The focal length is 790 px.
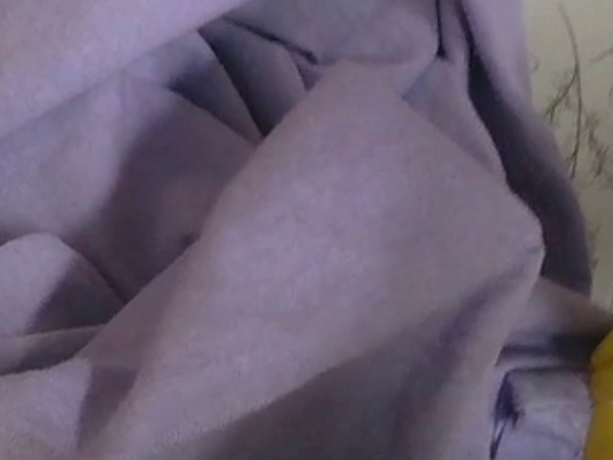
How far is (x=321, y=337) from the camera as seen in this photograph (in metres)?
0.124

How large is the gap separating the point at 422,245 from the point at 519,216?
0.063 ft

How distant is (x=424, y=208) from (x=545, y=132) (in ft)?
0.288

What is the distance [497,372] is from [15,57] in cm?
11.5

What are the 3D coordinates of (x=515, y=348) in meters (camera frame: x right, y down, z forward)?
(0.042, 0.024, 0.166)

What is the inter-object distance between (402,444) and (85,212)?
0.242 feet

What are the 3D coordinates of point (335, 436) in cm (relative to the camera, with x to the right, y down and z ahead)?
(0.5, 3.4, 13.6)

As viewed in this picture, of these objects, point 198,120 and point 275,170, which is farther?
point 198,120

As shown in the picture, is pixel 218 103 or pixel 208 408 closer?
pixel 208 408

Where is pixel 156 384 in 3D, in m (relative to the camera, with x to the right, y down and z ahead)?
(-0.021, 0.022, 0.113)

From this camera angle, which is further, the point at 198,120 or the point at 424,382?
the point at 198,120

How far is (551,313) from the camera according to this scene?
169 millimetres

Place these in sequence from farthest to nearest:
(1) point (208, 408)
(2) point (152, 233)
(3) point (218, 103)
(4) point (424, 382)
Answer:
(3) point (218, 103)
(2) point (152, 233)
(4) point (424, 382)
(1) point (208, 408)

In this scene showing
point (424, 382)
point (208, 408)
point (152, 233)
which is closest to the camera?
point (208, 408)

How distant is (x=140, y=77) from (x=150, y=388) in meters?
0.081

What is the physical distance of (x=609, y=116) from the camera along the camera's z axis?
25.6cm

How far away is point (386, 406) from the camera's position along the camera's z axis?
0.451ft

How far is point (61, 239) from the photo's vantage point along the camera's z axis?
0.502 ft

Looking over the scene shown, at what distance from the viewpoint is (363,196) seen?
131mm

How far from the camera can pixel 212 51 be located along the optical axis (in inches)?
7.14

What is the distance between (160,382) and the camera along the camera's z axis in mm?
113

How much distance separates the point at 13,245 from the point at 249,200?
51 millimetres

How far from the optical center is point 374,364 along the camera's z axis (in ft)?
0.437
